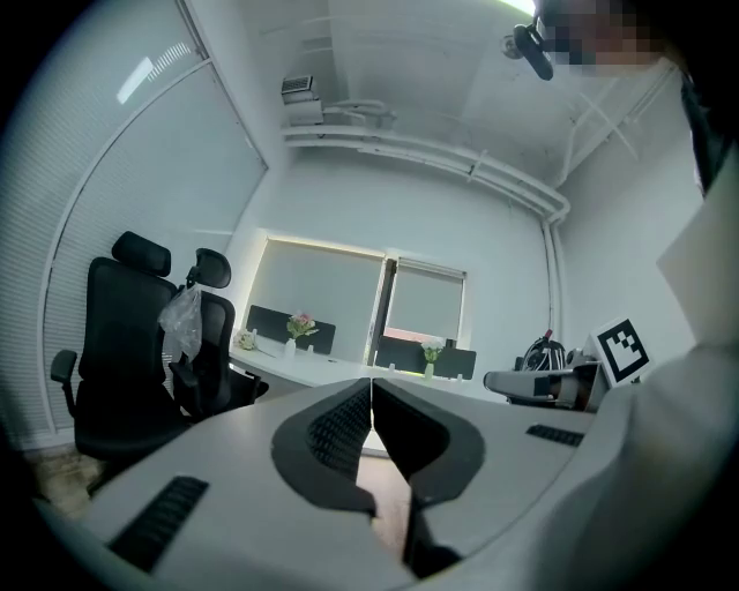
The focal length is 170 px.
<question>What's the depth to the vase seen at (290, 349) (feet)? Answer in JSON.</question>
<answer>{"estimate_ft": 3.0}</answer>
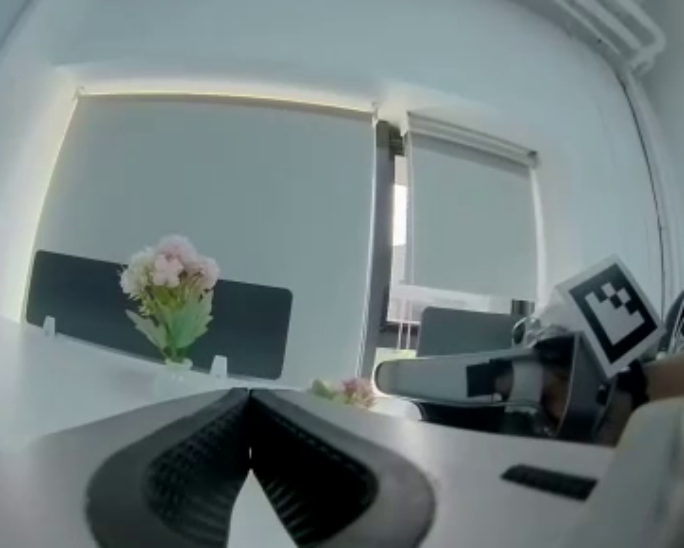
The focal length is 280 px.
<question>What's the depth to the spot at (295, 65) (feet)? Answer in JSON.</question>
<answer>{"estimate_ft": 2.6}</answer>
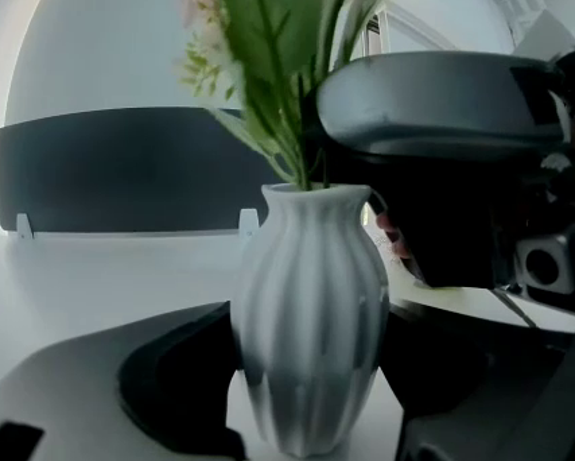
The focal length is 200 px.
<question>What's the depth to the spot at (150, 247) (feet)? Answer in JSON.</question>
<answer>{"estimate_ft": 1.0}</answer>
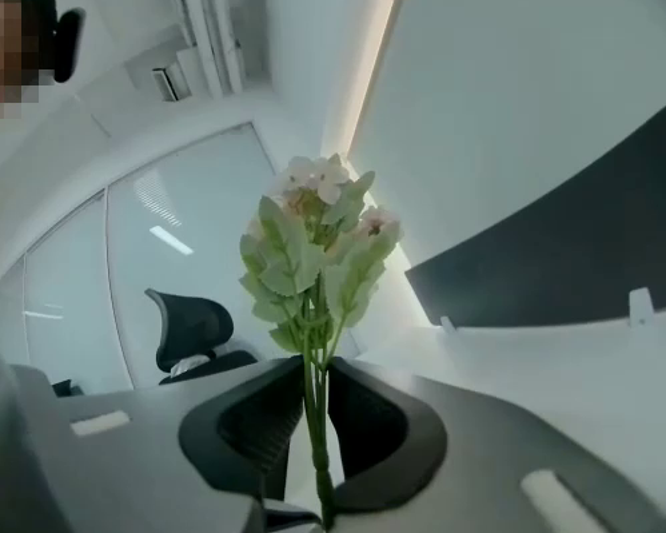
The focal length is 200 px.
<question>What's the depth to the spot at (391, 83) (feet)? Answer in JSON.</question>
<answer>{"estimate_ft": 1.7}</answer>
